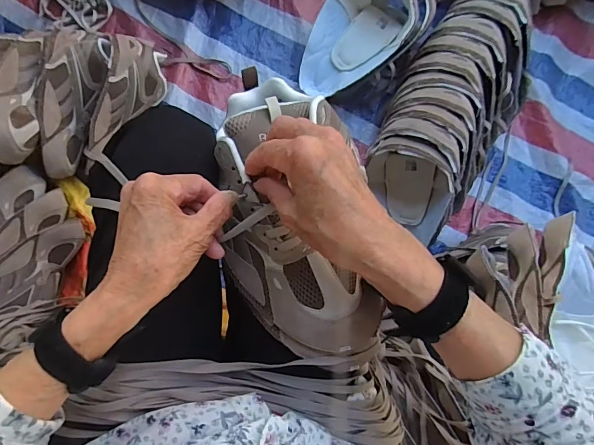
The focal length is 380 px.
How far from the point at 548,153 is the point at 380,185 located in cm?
40.5

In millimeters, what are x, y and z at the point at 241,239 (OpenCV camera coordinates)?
(-54, 17, 358)

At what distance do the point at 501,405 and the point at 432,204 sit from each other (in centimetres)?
54.4

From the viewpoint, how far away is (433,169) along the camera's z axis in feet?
2.468

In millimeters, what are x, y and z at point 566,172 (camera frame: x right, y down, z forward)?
(597, -109, 908)

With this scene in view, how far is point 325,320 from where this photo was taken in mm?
317

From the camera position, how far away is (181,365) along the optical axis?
0.337m

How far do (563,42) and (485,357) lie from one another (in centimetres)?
99.2

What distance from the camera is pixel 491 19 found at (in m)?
0.768

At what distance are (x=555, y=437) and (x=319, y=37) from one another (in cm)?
76.5

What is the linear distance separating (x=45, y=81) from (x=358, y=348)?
632 millimetres

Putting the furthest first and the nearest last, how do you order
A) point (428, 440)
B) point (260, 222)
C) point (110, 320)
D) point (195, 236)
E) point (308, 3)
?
point (308, 3) → point (428, 440) → point (260, 222) → point (195, 236) → point (110, 320)

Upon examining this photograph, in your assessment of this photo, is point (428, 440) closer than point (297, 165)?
No

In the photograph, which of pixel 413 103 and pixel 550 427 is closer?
pixel 550 427

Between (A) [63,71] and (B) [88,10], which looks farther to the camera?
(B) [88,10]

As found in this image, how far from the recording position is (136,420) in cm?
30.7

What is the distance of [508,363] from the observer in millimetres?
253

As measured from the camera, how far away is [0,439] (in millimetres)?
216

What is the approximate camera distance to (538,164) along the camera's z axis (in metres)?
0.916

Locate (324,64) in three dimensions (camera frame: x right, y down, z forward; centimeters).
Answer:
(5.3, -32.5, 81.5)

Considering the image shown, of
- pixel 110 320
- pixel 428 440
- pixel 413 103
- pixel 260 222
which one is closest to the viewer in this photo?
pixel 110 320

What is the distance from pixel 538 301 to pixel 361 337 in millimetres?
340

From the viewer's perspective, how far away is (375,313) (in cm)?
33.4
